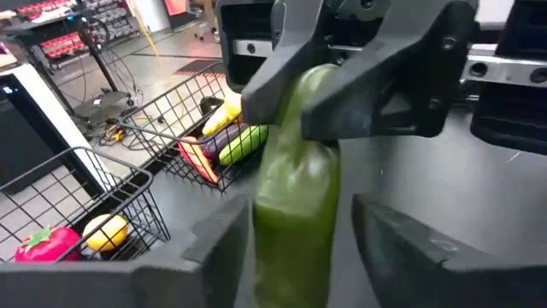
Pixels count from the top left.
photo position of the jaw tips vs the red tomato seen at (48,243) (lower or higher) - higher
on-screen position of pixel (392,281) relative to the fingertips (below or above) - below
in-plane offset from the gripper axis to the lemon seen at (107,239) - left 25 centimeters / down 18 centimeters
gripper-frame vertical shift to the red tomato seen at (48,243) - down 18 centimeters
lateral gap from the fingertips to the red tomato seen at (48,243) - left 31 centimeters
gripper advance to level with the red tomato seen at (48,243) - 20 centimeters
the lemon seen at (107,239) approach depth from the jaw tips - 22 centimeters
